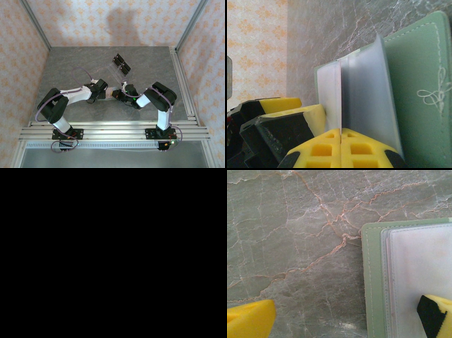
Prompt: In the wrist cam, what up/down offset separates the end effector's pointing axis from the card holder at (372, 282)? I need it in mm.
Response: up: 7 mm

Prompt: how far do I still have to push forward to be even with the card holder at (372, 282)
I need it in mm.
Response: 13 mm

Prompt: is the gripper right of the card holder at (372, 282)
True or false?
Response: false

